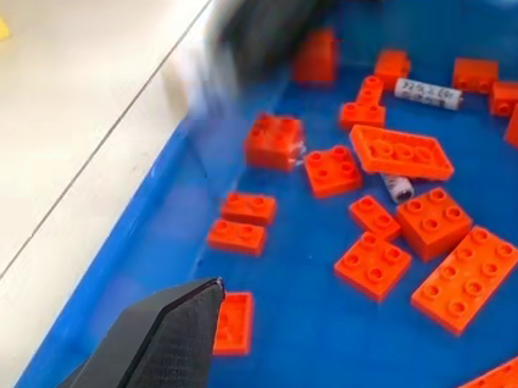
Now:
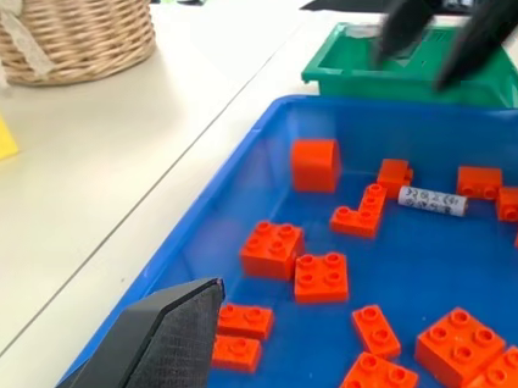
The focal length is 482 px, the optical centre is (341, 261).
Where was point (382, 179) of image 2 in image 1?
[379, 71]
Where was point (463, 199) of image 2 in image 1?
[458, 93]
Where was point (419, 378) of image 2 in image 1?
[412, 259]
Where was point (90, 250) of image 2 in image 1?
[99, 141]
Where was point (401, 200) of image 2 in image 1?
[397, 93]
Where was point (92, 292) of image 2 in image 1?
[105, 181]
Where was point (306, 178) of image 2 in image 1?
[305, 69]
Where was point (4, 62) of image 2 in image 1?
out of view
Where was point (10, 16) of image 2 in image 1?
out of view
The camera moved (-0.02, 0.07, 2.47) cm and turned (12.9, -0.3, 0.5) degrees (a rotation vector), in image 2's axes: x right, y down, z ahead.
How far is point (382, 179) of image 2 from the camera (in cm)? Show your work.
In image 1: (379, 71)
Lens distortion: small
Corrected for the turn = (379, 71) rotated by (-12.9, 0.3, -0.5) degrees = (378, 188)
Shift in y = 188 - 179 = 9 px, too small to triangulate
Estimated depth ≈ 33.5 cm
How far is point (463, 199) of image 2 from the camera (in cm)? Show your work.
In image 1: (458, 93)
Lens distortion: small
Corrected for the turn = (458, 93) rotated by (-12.9, 0.3, -0.5) degrees = (454, 207)
Shift in x = 454 - 463 = -9 px, too small to triangulate
Estimated depth ≈ 31.4 cm
